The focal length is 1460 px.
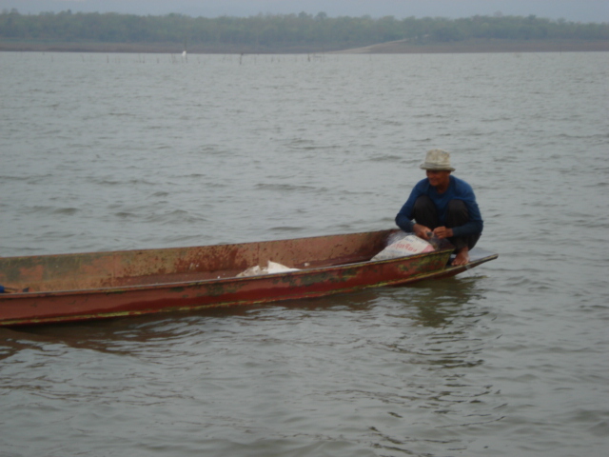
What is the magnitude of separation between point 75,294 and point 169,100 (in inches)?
2412

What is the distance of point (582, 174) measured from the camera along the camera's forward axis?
29375mm

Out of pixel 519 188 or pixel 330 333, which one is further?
pixel 519 188

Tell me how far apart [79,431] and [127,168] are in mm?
22422

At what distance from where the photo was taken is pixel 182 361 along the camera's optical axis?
1188 centimetres

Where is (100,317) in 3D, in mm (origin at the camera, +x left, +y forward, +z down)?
(1842, 13156, 803)

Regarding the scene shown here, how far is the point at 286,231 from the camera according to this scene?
21.0m

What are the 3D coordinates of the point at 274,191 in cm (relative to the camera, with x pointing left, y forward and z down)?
(56, 2717, -68)

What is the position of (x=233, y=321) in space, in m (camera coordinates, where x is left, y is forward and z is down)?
(0.67, 13.70, 0.87)

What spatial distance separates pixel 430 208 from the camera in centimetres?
1496

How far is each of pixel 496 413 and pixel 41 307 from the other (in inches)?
172

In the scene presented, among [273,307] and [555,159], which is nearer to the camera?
[273,307]

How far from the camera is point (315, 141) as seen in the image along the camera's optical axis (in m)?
43.2

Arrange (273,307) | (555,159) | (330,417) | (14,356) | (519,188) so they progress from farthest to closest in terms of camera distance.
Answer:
1. (555,159)
2. (519,188)
3. (273,307)
4. (14,356)
5. (330,417)

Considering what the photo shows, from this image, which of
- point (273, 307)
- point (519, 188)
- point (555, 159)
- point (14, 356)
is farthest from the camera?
point (555, 159)

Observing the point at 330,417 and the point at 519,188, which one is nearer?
the point at 330,417

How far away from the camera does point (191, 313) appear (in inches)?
545

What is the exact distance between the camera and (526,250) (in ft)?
62.2

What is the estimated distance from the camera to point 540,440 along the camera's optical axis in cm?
951

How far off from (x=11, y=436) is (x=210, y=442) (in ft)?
4.37

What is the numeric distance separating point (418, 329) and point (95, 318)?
294cm

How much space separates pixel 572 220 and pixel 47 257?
9931 mm

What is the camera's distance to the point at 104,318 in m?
13.2
